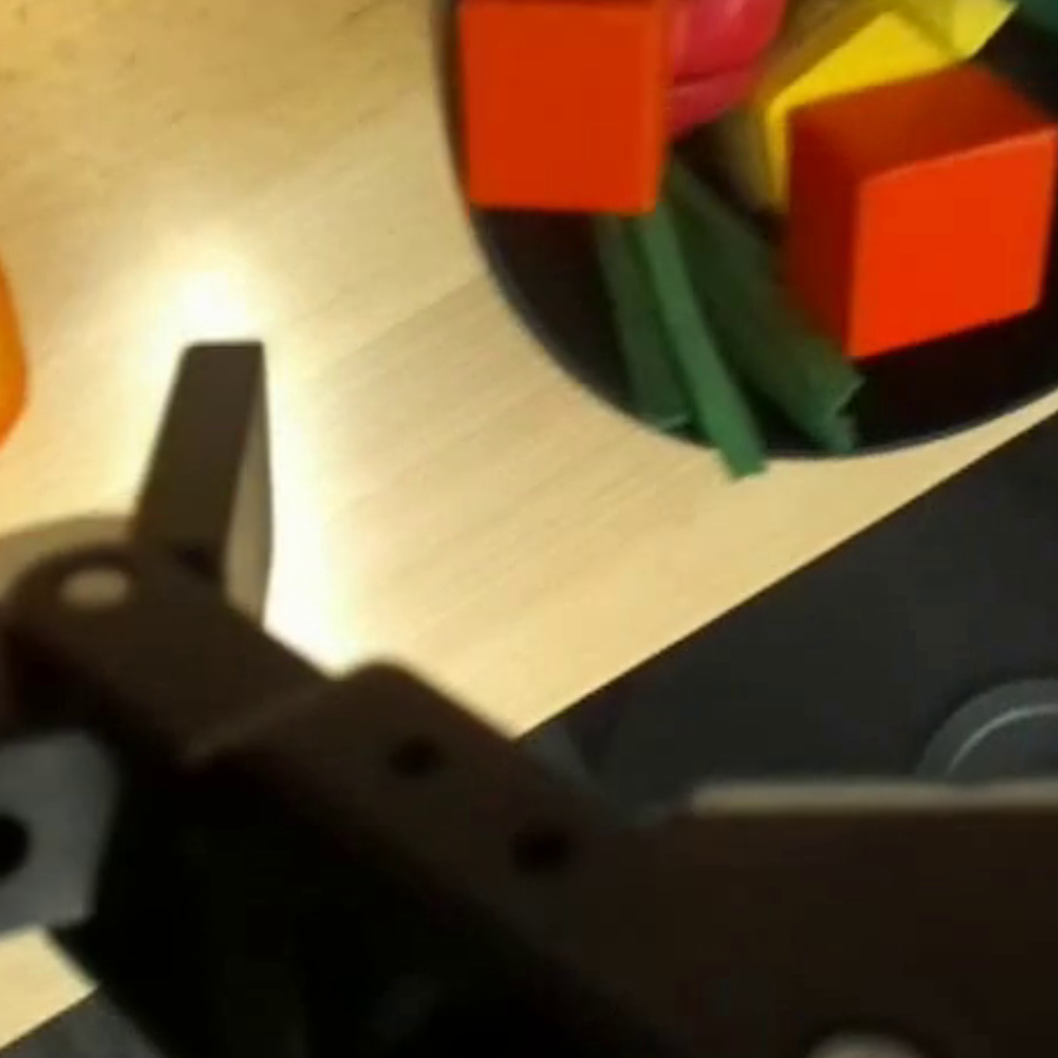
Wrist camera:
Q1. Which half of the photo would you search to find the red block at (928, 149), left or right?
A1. right

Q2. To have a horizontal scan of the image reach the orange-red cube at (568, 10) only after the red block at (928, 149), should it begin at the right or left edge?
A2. right

